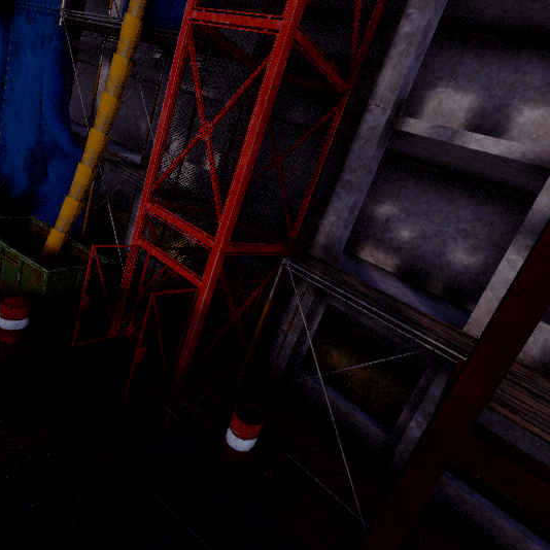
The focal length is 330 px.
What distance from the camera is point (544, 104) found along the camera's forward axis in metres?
8.74

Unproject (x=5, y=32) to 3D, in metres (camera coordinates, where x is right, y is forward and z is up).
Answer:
(-11.28, 14.53, 10.25)

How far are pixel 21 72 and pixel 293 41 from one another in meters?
14.0

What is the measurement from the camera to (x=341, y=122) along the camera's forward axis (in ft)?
25.5

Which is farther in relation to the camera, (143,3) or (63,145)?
(63,145)

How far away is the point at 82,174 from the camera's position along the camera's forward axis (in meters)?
9.39

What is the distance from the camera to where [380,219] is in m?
11.6

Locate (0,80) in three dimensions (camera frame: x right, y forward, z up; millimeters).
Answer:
(-11925, 15109, 8513)

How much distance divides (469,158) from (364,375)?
717 centimetres

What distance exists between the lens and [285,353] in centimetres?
927

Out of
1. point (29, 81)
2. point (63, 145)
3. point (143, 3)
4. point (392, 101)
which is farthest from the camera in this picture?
point (29, 81)

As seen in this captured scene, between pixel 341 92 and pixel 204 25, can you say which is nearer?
pixel 204 25

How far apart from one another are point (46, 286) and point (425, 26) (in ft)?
34.0

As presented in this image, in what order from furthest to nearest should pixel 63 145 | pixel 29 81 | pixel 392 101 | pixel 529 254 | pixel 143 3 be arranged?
pixel 29 81 > pixel 63 145 > pixel 143 3 > pixel 392 101 > pixel 529 254

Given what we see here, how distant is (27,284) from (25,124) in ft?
30.0

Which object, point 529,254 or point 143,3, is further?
point 143,3

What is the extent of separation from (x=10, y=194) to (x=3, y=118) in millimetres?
3320

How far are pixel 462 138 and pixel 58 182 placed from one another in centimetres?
1279

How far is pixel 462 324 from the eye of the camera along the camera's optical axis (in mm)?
8011

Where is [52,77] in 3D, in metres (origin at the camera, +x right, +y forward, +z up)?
(-7.55, 11.68, 6.75)

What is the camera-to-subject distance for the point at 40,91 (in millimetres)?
12986

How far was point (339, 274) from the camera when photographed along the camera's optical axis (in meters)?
7.37

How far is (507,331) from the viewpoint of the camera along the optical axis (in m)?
3.03
